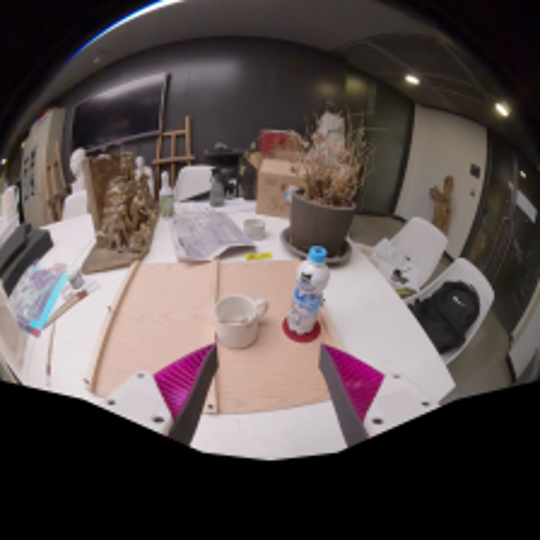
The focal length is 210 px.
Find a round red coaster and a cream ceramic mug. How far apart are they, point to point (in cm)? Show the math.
Round red coaster: pixel (300, 338), depth ≈ 45.4 cm
Cream ceramic mug: pixel (237, 317), depth ≈ 47.0 cm
Gap in the image plane ≈ 15.0 cm
Depth gap = 47.0 - 45.4 = 1.6 cm
Distance = √(gap in the image plane² + depth gap²) = √(15.0² + 1.6²) = 15.1 cm
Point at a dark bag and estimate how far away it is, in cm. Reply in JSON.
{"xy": [447, 317], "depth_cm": 71.8}
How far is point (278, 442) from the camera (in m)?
0.265
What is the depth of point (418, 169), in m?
2.920
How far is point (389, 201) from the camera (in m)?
3.541
